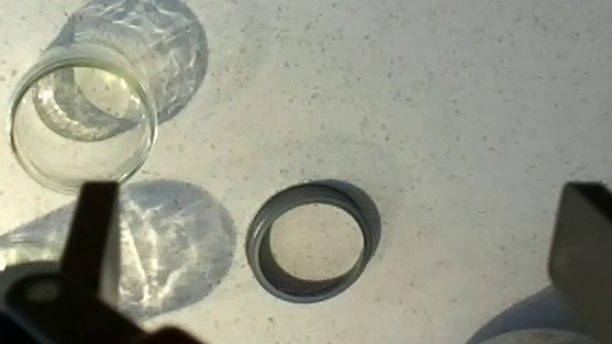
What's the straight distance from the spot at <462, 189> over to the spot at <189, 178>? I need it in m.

Roughly 0.196 m.

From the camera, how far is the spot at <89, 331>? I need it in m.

Looks like 0.104 m.

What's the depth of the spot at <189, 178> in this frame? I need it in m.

The spot at <189, 178> sits about 0.545 m away.

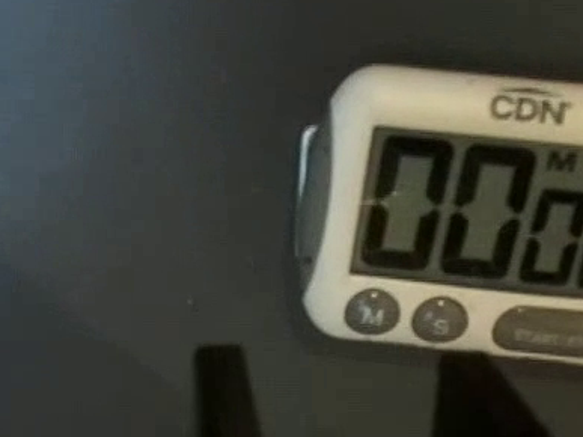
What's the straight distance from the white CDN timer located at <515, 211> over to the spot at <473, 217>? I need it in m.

Roughly 0.009 m.

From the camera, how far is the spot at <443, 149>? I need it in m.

Looks like 0.241 m.

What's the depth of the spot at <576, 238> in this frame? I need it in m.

The spot at <576, 238> sits about 0.249 m away.

